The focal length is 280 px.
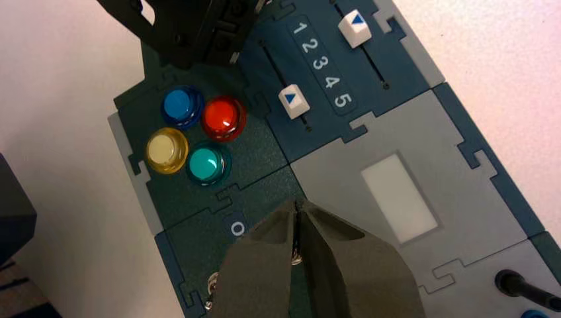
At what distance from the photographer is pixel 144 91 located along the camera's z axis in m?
0.214

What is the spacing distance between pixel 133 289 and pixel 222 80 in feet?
0.764

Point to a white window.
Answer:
(398, 197)

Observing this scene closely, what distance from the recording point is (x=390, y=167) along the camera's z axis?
17.3 centimetres

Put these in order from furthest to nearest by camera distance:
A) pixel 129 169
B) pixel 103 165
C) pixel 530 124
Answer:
1. pixel 103 165
2. pixel 530 124
3. pixel 129 169

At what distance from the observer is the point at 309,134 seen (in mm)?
185

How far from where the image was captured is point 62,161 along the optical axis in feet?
1.050

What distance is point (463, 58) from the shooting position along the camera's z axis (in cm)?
25.3

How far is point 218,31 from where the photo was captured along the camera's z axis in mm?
113

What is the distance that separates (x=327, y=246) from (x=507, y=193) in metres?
0.139

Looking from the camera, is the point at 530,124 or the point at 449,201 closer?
the point at 449,201

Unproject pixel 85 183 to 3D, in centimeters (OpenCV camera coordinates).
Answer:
(-21.2, 2.5, 31.1)

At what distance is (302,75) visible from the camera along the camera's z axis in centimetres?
19.0

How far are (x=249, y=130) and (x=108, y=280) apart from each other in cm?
23.6

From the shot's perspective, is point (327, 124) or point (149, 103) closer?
point (327, 124)

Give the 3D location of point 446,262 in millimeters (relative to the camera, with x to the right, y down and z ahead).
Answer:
(99, 59, 161)

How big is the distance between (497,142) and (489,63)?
7.1 cm

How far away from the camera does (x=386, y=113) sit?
0.580 feet
